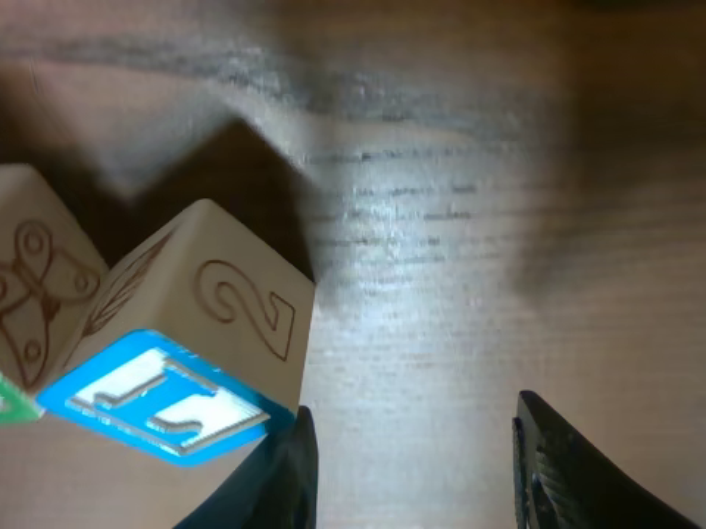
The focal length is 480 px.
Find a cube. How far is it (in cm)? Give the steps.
Location: (21, 269)
Endpoints: (21, 165), (21, 419)
Apparent span = 419 − 165 = 254 px
Real span ≈ 4.1 cm
Distance = focal length × real span / apparent span = 480 × 4.1 / 254 = 7.7 cm
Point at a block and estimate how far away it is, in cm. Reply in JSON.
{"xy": [178, 382], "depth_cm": 7.2}
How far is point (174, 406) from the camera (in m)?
0.08
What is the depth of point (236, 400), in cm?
7.6
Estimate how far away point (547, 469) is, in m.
0.07
